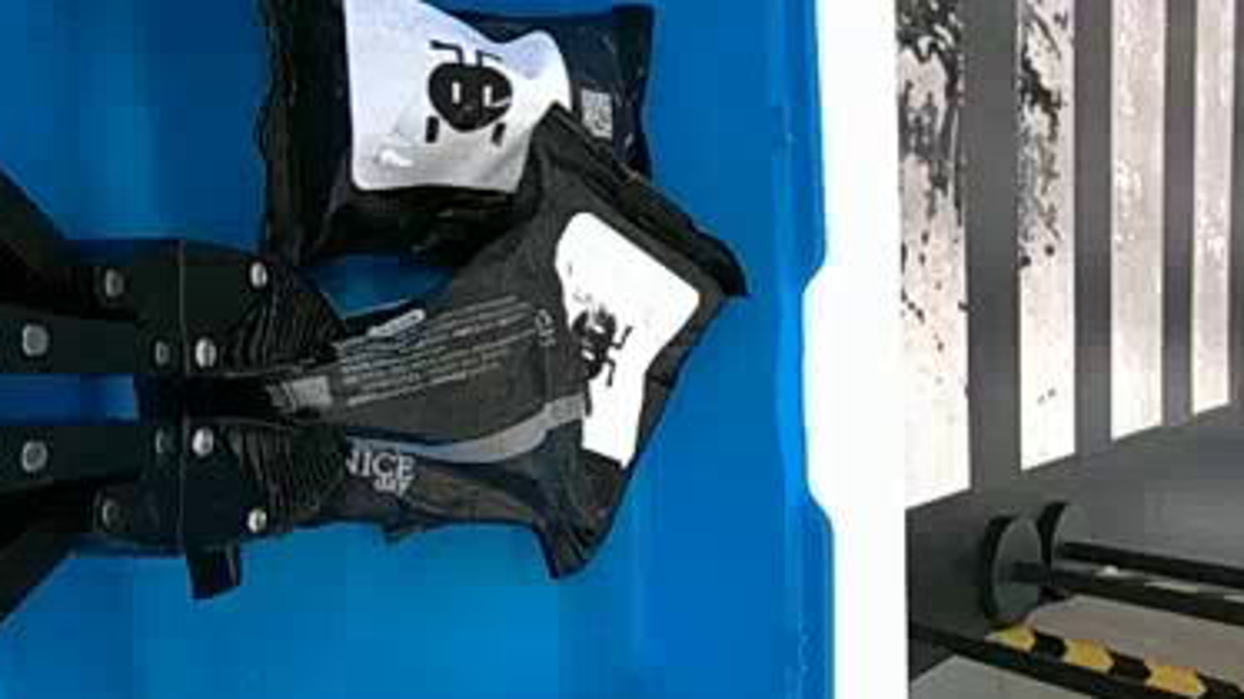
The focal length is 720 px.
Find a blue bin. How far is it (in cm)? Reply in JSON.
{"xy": [407, 670], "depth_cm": 24.4}
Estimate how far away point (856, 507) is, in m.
0.383
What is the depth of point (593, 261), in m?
0.212
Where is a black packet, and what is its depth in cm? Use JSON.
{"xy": [414, 91], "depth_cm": 19.0}
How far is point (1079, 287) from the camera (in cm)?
241.9
